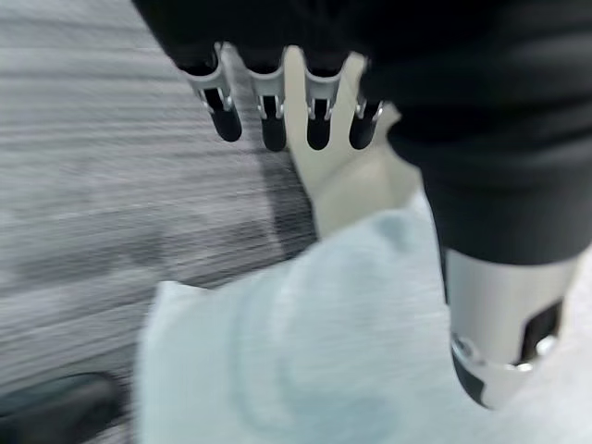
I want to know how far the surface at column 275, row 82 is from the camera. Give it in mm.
It's about 159 millimetres away.
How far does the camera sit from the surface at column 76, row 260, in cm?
52.0 centimetres or so.
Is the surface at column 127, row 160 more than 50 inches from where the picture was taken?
no
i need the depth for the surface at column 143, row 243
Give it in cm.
56.7 centimetres or so.
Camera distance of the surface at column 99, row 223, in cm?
Somewhere near 54.8 centimetres.
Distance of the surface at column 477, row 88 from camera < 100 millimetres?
yes
